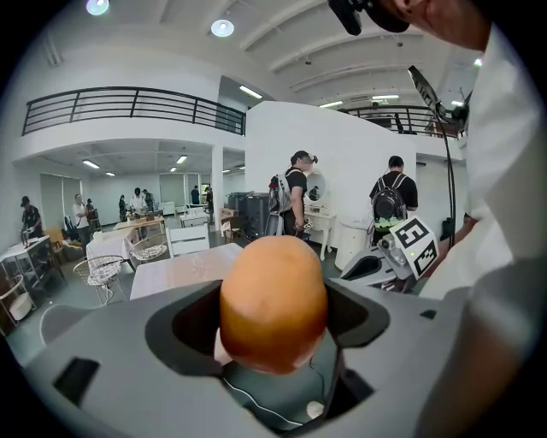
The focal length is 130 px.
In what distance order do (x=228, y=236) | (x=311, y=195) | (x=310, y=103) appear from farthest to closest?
(x=310, y=103) → (x=228, y=236) → (x=311, y=195)

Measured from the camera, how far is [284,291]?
0.263 feet

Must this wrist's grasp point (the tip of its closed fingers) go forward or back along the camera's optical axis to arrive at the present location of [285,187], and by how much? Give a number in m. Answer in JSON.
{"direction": "forward", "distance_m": 1.311}

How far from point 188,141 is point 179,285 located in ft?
11.264

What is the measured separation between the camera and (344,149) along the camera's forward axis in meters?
2.003

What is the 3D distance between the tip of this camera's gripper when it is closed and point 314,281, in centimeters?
2.9

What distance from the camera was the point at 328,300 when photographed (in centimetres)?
9.3

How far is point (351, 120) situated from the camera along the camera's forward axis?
177.9 cm

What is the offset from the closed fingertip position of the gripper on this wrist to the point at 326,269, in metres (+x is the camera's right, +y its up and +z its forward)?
(0.812, -0.754, 1.742)

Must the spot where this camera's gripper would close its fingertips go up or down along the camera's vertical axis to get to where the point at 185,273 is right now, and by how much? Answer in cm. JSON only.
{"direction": "down", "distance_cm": 23.8}

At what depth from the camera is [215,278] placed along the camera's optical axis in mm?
569

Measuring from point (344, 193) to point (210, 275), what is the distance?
236.0 centimetres

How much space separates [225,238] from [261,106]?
3748 millimetres

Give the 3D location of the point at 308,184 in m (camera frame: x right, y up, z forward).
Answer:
(0.733, 0.703, 2.564)

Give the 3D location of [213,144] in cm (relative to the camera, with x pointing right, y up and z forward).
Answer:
(-161.3, 198.9, 298.8)

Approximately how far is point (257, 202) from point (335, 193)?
4.936 feet

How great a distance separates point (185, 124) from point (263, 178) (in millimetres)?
2439

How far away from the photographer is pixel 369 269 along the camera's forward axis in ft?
0.761

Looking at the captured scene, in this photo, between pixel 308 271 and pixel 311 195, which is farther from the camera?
pixel 311 195

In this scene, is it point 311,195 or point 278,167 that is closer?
point 311,195

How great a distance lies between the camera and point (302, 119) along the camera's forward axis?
237.8 centimetres

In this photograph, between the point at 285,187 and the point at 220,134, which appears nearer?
the point at 285,187

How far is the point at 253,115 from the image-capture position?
10.671ft

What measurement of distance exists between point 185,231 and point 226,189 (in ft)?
20.550

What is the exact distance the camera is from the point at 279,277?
8.6 cm

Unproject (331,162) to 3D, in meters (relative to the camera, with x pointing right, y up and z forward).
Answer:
(1.087, 1.061, 2.198)

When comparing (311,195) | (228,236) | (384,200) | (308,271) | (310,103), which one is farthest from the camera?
(310,103)
